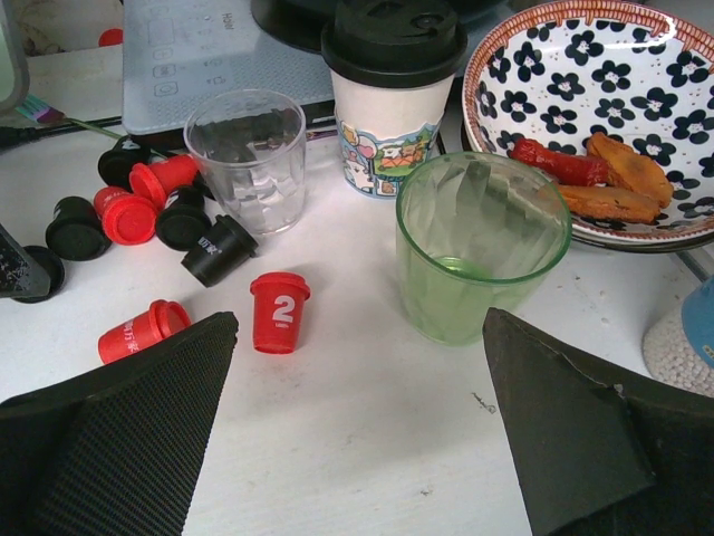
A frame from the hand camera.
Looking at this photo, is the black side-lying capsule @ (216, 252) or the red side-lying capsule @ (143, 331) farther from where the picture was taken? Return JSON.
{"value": "black side-lying capsule"}
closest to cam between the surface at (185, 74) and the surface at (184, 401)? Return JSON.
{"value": "surface at (184, 401)"}
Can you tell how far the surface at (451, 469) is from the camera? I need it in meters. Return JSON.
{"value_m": 0.230}
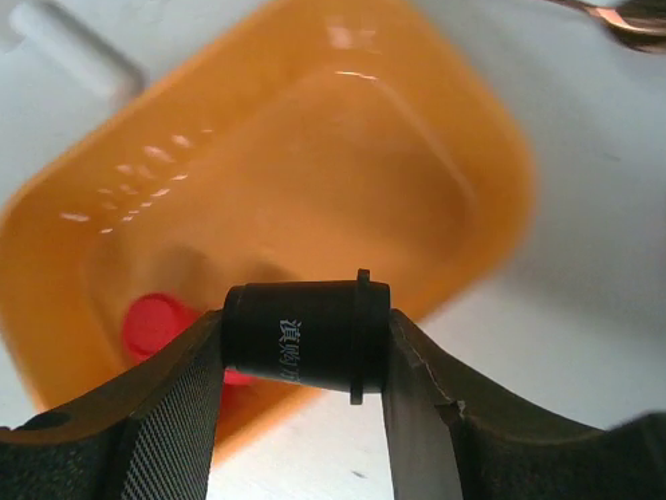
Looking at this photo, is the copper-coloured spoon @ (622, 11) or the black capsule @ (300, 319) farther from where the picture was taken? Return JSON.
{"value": "copper-coloured spoon"}
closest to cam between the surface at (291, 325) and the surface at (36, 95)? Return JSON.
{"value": "surface at (291, 325)"}
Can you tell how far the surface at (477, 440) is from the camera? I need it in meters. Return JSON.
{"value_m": 0.062}
